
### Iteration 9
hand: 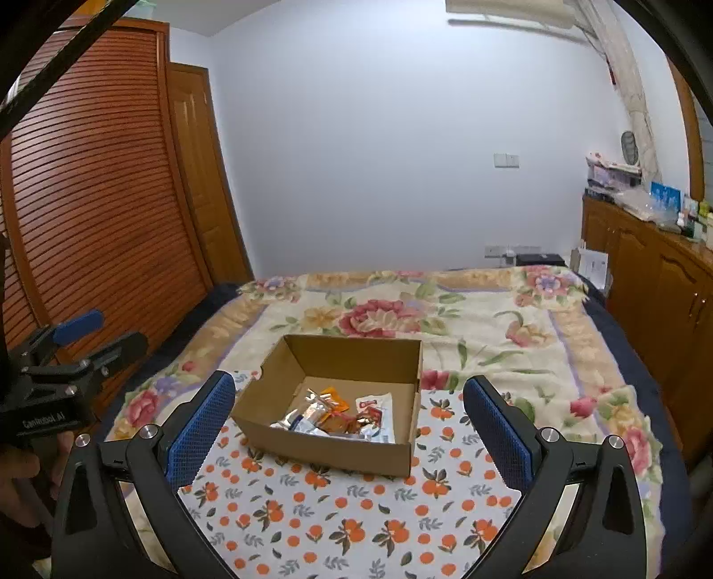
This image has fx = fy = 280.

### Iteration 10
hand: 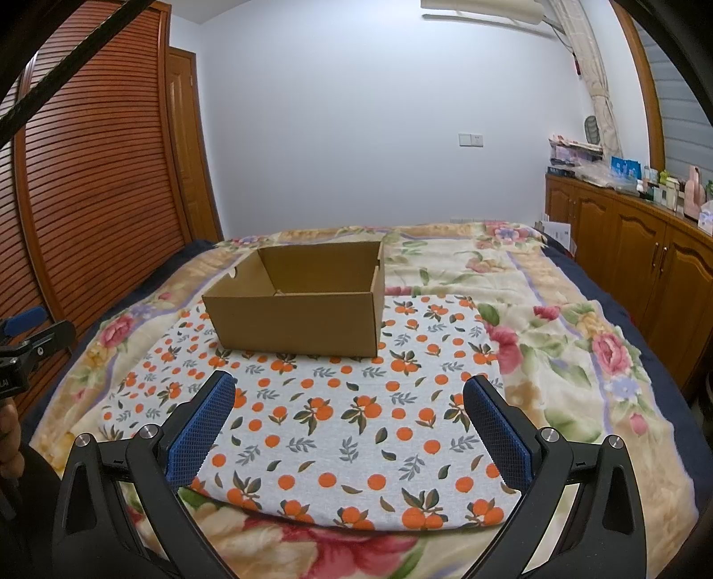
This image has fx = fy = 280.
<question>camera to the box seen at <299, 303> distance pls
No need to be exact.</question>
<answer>Approximately 16 inches.</answer>
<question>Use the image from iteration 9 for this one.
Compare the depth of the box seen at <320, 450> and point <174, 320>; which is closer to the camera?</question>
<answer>The box seen at <320, 450> is closer to the camera.</answer>
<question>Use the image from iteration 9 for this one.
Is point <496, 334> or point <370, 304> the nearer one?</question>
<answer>Point <496, 334>, I think.</answer>
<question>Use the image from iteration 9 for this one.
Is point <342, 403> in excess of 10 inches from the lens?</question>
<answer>Yes</answer>
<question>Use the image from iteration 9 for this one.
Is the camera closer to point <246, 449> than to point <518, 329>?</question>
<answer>Yes</answer>
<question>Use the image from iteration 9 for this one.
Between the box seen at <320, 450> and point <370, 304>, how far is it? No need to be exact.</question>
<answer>About 25 inches.</answer>
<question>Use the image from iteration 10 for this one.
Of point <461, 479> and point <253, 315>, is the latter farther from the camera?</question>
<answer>Yes</answer>
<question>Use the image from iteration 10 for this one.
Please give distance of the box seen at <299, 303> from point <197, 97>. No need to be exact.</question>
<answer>Roughly 88 inches.</answer>
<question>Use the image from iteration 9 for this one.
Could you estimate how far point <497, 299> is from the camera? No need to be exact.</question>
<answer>The camera is 33 inches from point <497, 299>.</answer>
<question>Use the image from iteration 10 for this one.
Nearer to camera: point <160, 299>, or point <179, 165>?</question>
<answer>Point <160, 299> is nearer.</answer>
